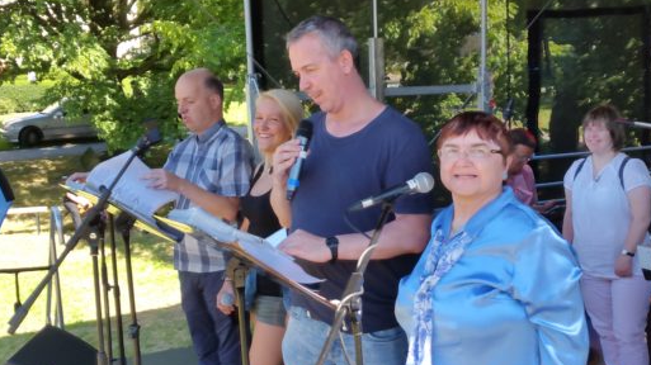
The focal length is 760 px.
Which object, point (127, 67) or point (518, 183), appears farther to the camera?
point (127, 67)

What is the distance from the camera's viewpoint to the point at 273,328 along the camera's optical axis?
2795mm

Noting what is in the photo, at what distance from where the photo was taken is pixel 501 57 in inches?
300

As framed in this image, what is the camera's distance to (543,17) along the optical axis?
23.6 ft

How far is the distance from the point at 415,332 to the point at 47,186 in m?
12.2

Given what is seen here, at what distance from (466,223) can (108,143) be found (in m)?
9.40

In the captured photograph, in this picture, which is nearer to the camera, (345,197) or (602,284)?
(345,197)

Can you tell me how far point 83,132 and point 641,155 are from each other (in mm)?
12551

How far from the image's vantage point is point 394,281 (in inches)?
81.5

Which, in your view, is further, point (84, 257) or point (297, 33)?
point (84, 257)

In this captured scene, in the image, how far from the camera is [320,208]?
206 cm

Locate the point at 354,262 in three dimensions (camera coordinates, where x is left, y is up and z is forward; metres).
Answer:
(-0.08, -0.22, 2.07)

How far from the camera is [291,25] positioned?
6.10 metres

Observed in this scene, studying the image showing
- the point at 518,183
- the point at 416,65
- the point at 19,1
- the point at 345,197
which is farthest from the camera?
the point at 19,1

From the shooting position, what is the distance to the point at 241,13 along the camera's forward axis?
32.0 feet

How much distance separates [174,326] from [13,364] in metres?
2.49

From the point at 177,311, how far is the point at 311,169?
475 cm

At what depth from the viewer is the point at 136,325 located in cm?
292

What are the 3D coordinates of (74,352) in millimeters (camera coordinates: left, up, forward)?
(1210, -823, 3659)

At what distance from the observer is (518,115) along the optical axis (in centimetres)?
750

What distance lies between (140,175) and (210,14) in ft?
21.3

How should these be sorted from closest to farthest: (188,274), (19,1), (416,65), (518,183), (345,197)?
(345,197) → (188,274) → (518,183) → (416,65) → (19,1)

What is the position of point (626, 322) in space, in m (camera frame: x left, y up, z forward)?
(-1.36, -0.64, 3.37)
